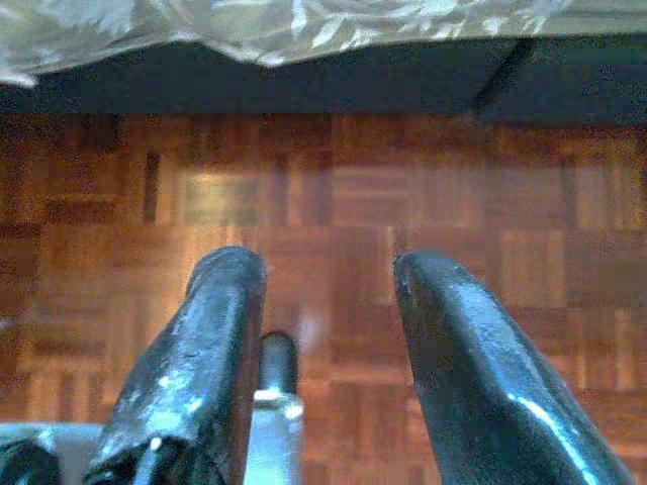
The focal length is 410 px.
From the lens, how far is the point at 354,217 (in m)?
0.692

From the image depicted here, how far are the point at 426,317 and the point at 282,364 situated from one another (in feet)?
1.902

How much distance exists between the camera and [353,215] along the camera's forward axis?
0.693 metres

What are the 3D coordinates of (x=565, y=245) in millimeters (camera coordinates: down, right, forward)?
(8, 413, 681)

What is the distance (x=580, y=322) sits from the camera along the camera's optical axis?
2.202ft

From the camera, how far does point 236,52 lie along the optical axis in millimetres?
448

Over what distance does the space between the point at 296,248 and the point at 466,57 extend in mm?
380

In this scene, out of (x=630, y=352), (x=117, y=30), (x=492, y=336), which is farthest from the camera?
(x=630, y=352)

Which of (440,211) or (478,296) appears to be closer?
(478,296)

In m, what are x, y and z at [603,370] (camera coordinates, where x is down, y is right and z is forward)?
(0.214, 0.466, 0.665)

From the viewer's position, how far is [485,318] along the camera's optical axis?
0.066 metres

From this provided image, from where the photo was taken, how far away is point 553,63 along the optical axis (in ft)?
1.639

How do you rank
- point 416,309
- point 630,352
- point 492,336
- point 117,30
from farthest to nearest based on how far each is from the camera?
1. point 630,352
2. point 117,30
3. point 416,309
4. point 492,336

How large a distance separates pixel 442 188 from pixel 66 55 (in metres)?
0.563

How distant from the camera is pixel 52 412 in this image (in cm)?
69.0

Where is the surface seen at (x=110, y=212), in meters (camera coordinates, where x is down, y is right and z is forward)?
(-0.049, -0.367, 0.711)

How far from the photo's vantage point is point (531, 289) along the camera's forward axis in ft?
2.225

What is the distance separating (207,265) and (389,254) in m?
0.620

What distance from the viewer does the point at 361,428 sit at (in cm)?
66.6

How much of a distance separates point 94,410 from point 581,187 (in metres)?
0.909

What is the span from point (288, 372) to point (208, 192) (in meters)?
0.330

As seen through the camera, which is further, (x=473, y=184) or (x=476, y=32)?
(x=473, y=184)

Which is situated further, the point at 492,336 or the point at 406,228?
the point at 406,228
